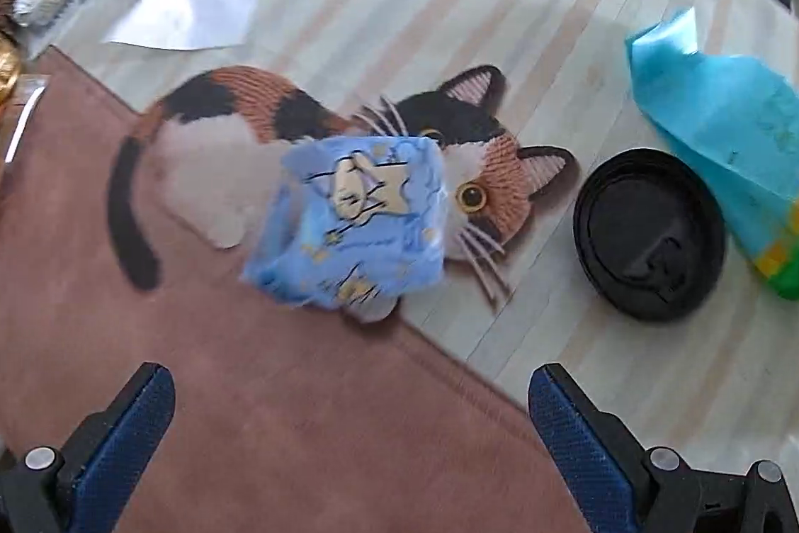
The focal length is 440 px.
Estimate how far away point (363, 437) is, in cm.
20.0
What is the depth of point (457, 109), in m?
0.23
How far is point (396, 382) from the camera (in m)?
0.20
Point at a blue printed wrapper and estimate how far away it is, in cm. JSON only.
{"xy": [355, 217], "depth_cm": 19.5}
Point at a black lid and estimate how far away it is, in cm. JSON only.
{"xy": [647, 217], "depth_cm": 18.7}
